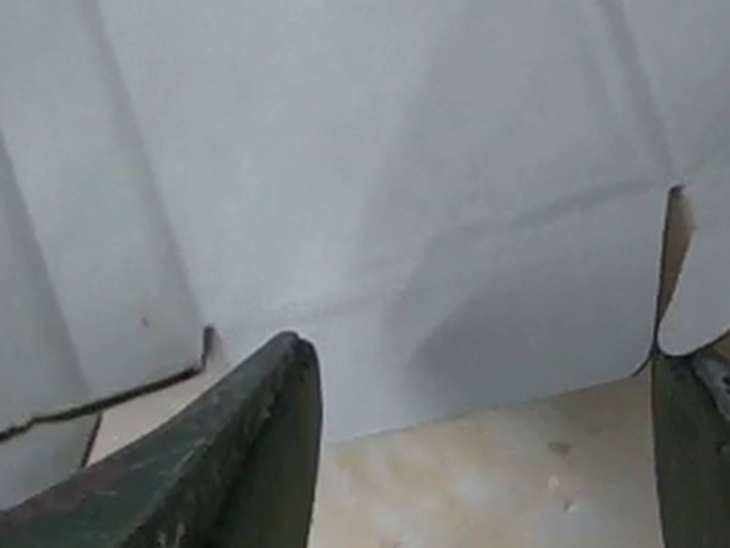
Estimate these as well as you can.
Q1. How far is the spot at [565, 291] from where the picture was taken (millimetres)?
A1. 153 millimetres

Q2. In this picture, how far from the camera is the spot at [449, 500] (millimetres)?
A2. 171 millimetres

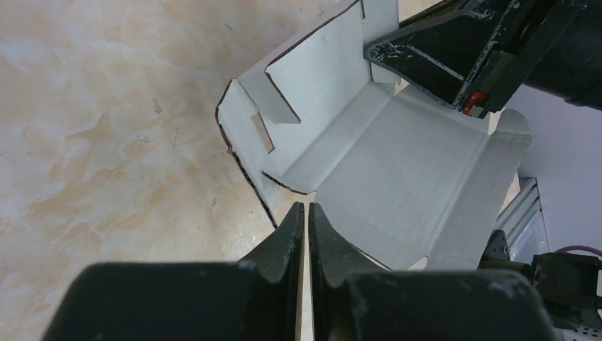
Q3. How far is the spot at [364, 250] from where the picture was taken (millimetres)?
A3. 176 millimetres

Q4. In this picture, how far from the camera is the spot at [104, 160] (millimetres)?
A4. 196 millimetres

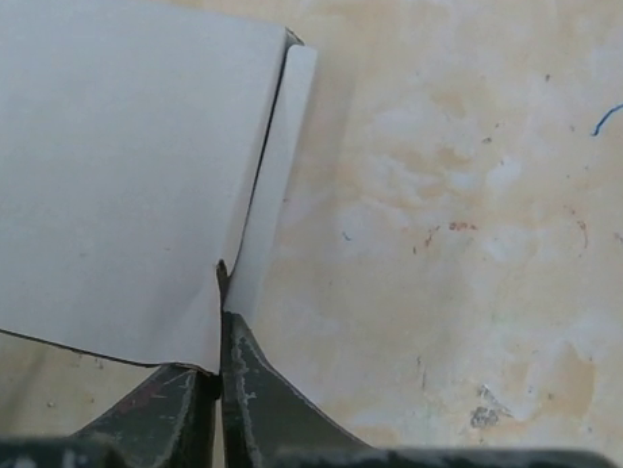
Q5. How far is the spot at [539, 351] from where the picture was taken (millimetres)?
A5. 180 millimetres

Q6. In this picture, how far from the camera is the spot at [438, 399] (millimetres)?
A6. 175 millimetres

